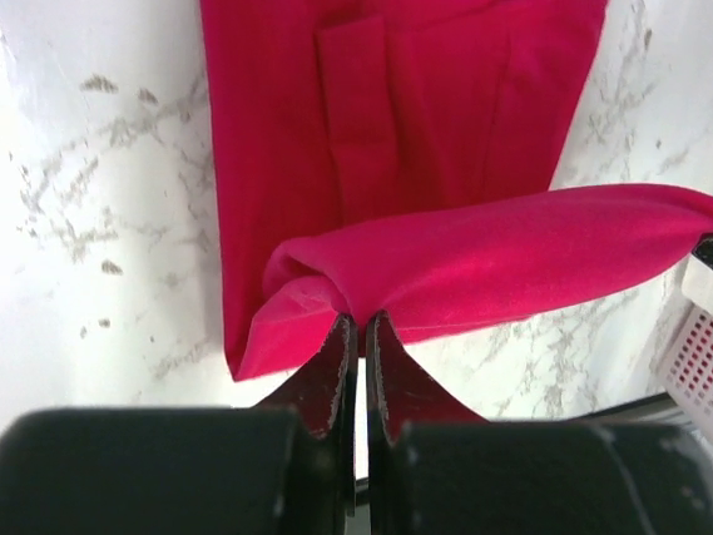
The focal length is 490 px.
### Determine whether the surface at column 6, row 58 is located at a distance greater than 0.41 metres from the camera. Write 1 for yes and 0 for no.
0

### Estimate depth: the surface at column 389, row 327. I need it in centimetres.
12.3 centimetres

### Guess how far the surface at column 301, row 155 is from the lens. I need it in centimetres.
26.8 centimetres

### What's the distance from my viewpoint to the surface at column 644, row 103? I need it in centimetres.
37.1 centimetres

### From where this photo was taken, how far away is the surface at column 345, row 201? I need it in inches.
11.3 inches

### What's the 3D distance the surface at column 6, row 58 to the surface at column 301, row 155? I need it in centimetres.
13.4 centimetres

